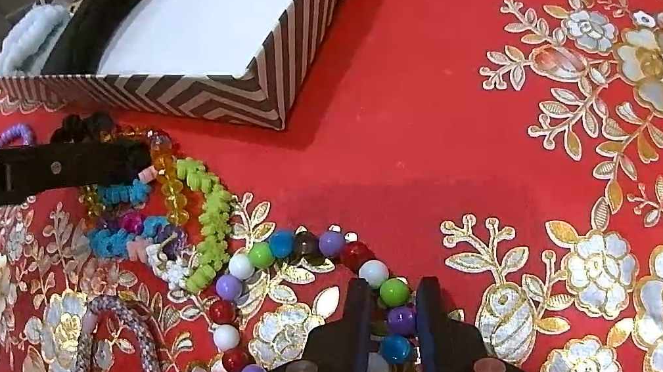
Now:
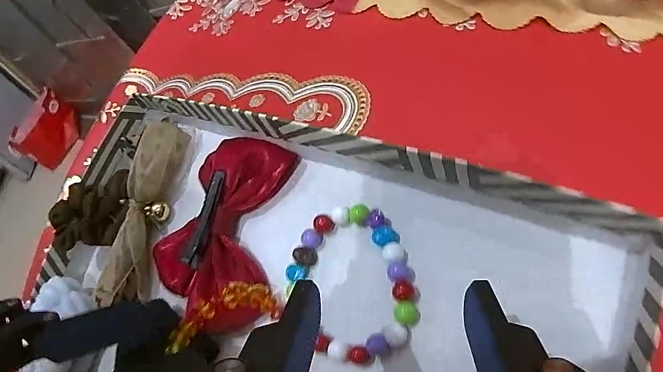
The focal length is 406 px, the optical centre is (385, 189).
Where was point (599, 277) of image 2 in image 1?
out of view
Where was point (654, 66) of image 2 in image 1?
out of view
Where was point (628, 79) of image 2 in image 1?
out of view
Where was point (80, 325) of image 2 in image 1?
moved
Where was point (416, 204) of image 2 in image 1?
out of view
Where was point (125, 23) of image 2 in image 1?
out of view
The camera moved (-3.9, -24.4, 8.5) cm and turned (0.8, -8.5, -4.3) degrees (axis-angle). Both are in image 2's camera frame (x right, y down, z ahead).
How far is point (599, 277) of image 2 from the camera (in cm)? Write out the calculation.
Match in image 1: out of view, so can't triangulate
Depth ≈ 15.0 cm
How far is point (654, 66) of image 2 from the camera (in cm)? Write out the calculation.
Match in image 1: out of view, so can't triangulate
Depth ≈ 18.9 cm
